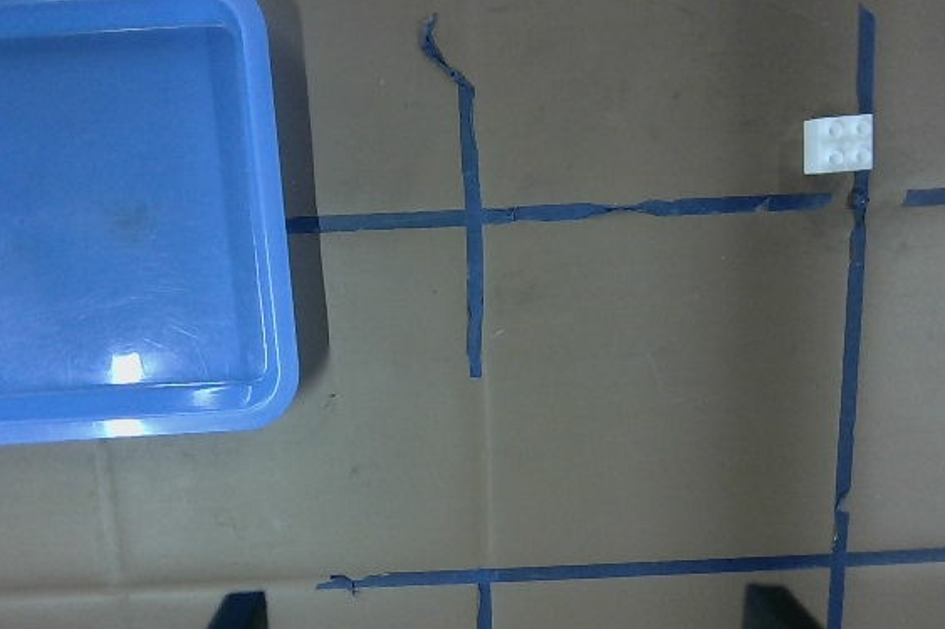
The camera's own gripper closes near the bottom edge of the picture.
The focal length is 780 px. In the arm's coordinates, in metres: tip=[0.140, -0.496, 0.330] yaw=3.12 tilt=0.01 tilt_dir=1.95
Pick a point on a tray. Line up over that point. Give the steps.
Tray: pixel (89, 207)
Spot straight below the gripper: (460, 349)
Gap right in the picture ≈ -0.225 m
Gap up in the picture ≈ 0.095 m
Picture right, in the arm's axes = (cos(yaw), sin(yaw)) = (cos(3.12), sin(3.12)) = (-1.000, 0.022)
Picture up, in the arm's axes = (-sin(yaw), cos(yaw)) = (-0.022, -1.000)
Move = gap right * picture right + gap up * picture up = -0.225 * (-1.000, 0.022) + 0.095 * (-0.022, -1.000) = (0.223, -0.100) m
New position = tip + move = (0.140, -0.496) + (0.223, -0.100) = (0.363, -0.596) m
Length of the move = sqrt(0.223^2 + (-0.100)^2) = 0.244 m
Lined up already (within 0.02 m)? 0.244 >= 0.02, so no
